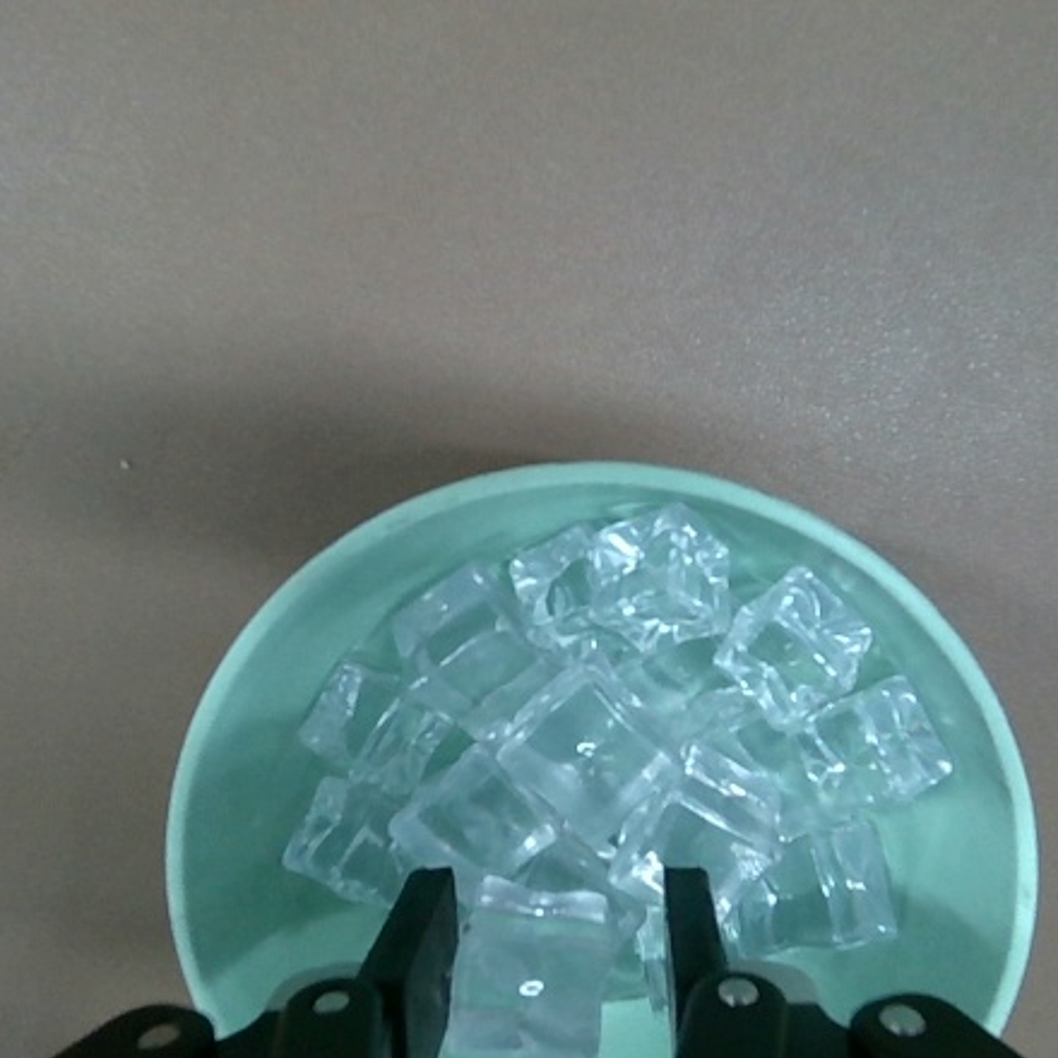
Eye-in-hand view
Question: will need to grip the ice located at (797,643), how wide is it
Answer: Maybe 2.2 cm.

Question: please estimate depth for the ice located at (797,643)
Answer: Maybe 15.2 cm.

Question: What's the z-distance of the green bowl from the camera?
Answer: The depth is 15.7 cm.

